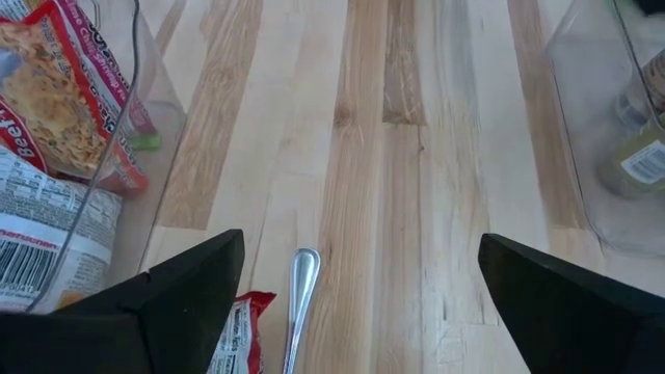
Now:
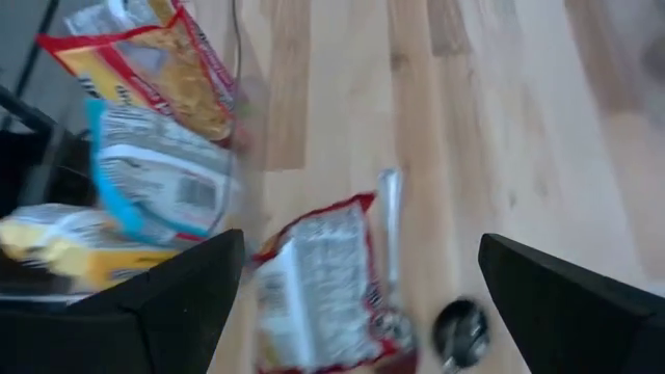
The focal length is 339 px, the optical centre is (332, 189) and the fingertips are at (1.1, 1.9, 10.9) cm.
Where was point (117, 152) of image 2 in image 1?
out of view
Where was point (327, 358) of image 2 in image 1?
out of view
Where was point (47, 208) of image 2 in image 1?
out of view
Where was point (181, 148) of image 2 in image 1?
[12, 192]
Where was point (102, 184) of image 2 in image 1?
out of view
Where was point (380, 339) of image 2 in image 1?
out of view
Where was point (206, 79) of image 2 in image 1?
[84, 100]
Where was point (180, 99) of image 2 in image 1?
[37, 120]
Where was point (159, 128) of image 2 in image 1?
out of view
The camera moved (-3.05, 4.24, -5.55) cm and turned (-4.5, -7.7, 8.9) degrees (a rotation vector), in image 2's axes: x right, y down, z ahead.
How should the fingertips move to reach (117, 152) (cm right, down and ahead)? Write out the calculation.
In image 1: out of view, so can't triangulate
Depth ≈ 21.2 cm
Right of the camera ≈ -13.6 cm
Down from the camera ≈ -2.3 cm
Offset = (right, down, depth) - fingertips = (-13.6, -2.3, 21.2) - (1.1, 1.9, 10.9) = (-14.7, -4.2, 10.3) cm
Between the fingers? no
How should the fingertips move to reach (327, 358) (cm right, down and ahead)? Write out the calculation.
In image 1: out of view, so can't triangulate
Depth ≈ 23.3 cm
Right of the camera ≈ -0.3 cm
Down from the camera ≈ 11.8 cm
Offset = (right, down, depth) - fingertips = (-0.3, 11.8, 23.3) - (1.1, 1.9, 10.9) = (-1.4, 9.9, 12.4) cm
Between the fingers? no
